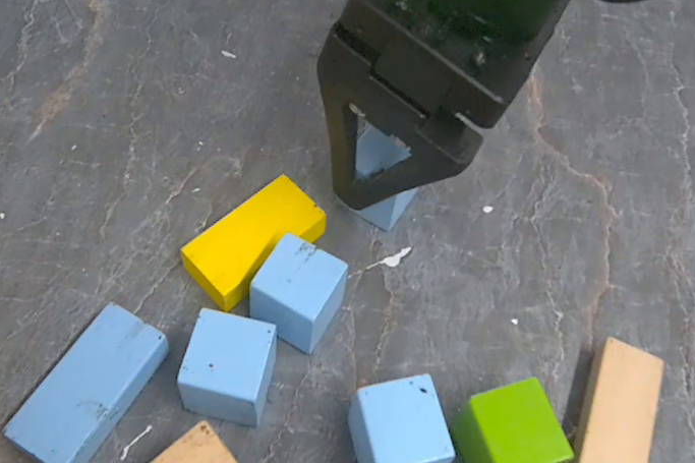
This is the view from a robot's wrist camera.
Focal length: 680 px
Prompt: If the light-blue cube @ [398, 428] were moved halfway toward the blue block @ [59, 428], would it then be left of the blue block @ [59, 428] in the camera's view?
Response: no

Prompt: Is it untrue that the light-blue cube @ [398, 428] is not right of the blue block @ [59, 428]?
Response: yes

